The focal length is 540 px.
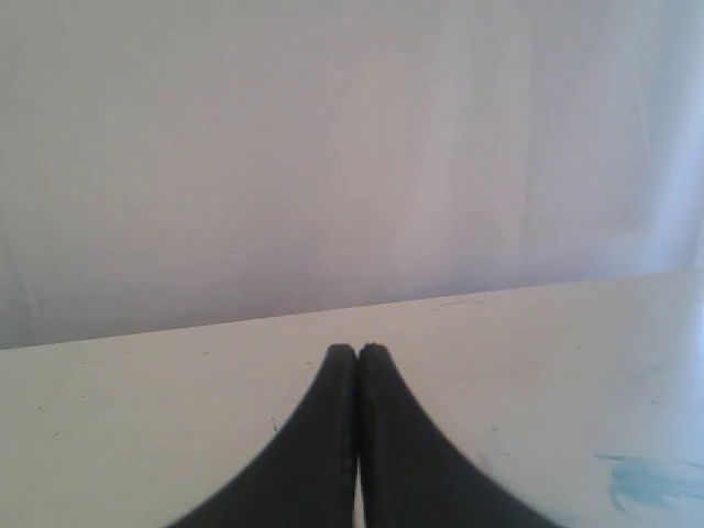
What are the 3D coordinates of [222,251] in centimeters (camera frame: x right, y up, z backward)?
(-18.5, -1.7, -78.6)

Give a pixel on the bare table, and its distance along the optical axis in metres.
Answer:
(133, 418), 0.548 metres

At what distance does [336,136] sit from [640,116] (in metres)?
0.502

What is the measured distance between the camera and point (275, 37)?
698mm

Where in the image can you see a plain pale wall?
[331,144]

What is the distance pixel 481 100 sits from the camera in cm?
80.0

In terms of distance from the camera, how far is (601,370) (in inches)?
25.63

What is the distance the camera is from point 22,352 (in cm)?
67.4

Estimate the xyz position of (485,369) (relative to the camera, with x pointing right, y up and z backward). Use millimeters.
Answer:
(162, -154, -647)

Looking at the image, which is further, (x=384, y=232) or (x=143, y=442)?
(x=384, y=232)

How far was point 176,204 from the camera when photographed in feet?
2.441

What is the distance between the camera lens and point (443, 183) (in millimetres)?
834

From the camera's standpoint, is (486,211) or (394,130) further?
(486,211)

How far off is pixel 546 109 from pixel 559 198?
0.154m

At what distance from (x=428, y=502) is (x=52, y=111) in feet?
2.406

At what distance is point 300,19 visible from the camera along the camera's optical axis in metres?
0.698

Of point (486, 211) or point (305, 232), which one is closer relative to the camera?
point (305, 232)

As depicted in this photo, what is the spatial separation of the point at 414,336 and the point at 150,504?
38.3cm

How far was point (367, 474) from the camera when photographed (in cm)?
8.3
